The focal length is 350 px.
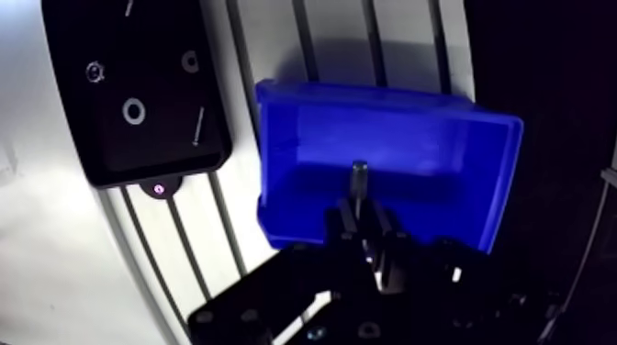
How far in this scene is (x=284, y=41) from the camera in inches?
9.83

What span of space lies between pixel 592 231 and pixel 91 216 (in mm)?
1824

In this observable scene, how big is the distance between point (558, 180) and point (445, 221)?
1.269 metres

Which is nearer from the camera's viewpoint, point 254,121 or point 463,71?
point 463,71

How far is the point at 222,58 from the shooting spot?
26.0 cm

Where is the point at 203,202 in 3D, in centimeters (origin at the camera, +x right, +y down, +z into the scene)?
(-8.3, 2.4, 31.0)

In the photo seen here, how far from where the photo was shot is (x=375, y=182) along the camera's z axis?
0.280 m

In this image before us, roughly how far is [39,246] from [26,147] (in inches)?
5.35

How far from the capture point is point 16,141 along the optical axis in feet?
0.989

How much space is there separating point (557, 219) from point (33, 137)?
1659 mm

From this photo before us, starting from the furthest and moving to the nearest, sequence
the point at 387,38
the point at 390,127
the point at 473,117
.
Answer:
the point at 390,127 → the point at 387,38 → the point at 473,117

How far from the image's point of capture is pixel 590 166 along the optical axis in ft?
3.505

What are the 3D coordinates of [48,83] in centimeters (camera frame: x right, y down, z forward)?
(-24.0, -9.0, 27.2)

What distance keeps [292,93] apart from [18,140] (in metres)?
0.318

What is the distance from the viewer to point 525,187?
1.148 m

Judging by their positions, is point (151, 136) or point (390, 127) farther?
point (151, 136)

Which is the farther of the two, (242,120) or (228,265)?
(228,265)

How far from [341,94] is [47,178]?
318 millimetres

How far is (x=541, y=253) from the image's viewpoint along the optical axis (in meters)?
1.250

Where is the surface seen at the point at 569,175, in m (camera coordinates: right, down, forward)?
(1.102, -0.002, 1.099)

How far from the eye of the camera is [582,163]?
3.516ft

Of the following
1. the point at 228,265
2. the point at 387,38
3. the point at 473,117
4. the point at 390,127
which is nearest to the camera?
the point at 473,117

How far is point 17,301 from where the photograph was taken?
41.0 centimetres
